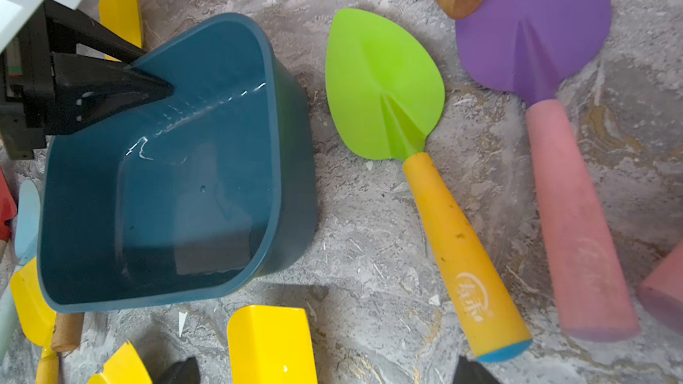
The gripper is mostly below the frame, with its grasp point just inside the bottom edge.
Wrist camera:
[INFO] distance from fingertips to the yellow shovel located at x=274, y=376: 15 centimetres
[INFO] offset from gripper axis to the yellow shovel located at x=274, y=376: 4 centimetres left, 12 centimetres down
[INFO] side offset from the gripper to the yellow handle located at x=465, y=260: 6 centimetres right
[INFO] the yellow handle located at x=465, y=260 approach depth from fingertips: 7 centimetres
